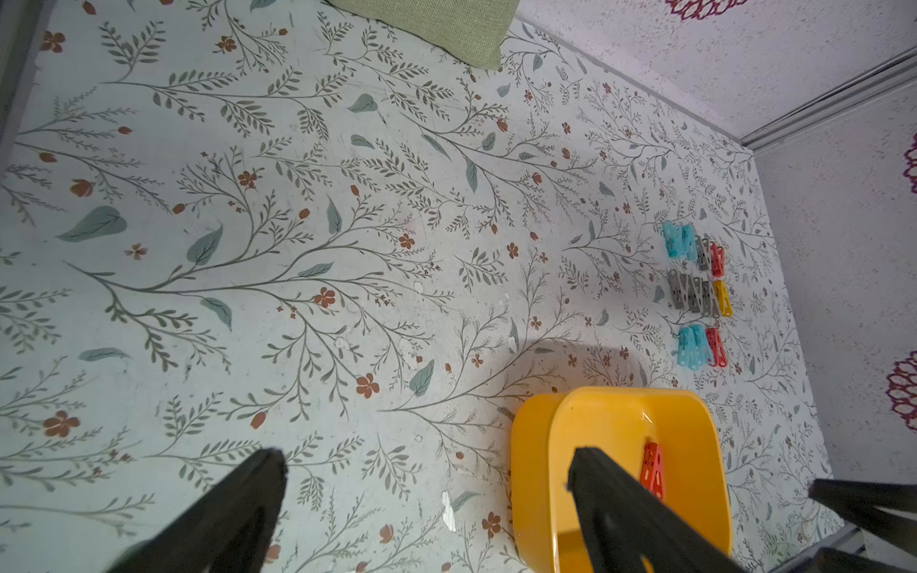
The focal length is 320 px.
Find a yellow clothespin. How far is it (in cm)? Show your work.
Position in the image: (718, 283)
Endpoints: (718, 279), (728, 316)
Span in the image = sqrt((728 - 718)**2 + (316 - 279)**2) = 38 px
Physical span ~ 6.1 cm
Depth = focal length * physical span / span in the image = 320 * 6.1 / 38 = 51.4 cm
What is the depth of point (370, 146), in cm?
31.3
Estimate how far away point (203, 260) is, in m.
0.235
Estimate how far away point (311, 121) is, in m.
0.291
